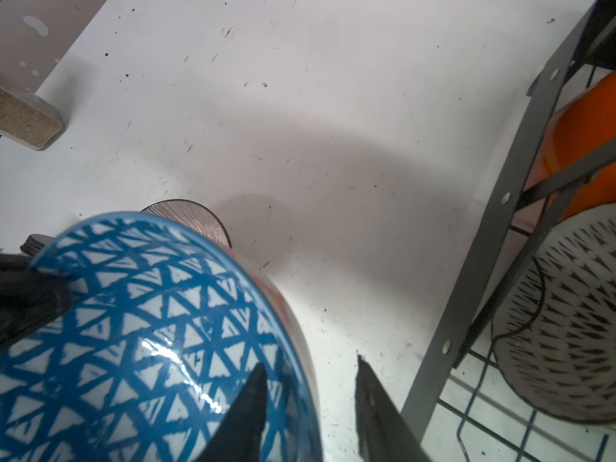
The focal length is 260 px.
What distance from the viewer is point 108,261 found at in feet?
0.315

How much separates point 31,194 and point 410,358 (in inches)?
18.33

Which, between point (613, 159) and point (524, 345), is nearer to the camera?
point (613, 159)

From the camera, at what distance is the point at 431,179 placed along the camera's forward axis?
0.233m

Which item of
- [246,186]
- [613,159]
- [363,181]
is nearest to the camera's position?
[613,159]

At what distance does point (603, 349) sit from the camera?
0.153 m

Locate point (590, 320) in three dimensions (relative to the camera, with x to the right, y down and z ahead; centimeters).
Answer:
(18.2, 5.4, 16.5)

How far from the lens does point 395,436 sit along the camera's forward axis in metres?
0.062

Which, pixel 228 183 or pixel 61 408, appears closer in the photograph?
pixel 61 408

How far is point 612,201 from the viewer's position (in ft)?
0.483

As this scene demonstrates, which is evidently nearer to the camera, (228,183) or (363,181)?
(363,181)

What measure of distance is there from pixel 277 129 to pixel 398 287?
0.192 m

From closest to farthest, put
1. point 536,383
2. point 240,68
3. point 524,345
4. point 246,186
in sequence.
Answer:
point 536,383, point 524,345, point 246,186, point 240,68

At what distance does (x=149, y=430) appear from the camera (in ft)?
0.377

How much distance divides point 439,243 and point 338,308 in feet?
0.328

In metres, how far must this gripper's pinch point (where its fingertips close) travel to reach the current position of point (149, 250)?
0.072

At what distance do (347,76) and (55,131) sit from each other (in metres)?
0.375

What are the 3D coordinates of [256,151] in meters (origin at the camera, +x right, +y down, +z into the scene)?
(-0.054, -0.080, 0.278)

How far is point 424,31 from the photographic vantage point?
0.886ft

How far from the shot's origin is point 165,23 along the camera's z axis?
1.167 feet

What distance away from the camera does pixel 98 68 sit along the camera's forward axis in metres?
0.361

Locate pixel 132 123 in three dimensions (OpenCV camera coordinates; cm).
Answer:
(-21.8, -12.5, 32.4)

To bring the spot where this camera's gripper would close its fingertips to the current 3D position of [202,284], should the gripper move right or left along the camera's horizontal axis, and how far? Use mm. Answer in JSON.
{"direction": "left", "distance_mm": 46}

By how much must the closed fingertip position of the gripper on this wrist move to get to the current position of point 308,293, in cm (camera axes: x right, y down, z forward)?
(0.0, 0.3, 13.7)

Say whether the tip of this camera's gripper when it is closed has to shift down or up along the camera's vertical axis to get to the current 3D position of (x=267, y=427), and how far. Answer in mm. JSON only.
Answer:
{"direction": "down", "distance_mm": 24}

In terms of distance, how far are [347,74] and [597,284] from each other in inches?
10.40

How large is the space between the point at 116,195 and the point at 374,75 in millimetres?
313
